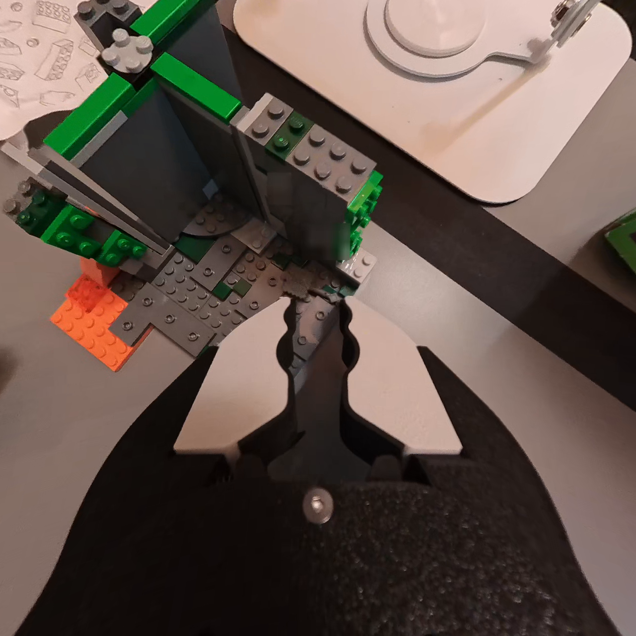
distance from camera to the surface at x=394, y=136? 16.3 cm
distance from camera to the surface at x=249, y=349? 9.2 cm
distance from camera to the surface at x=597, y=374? 14.6 cm
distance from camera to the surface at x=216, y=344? 14.2 cm
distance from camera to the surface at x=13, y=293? 15.2 cm
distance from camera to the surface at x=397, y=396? 7.6 cm
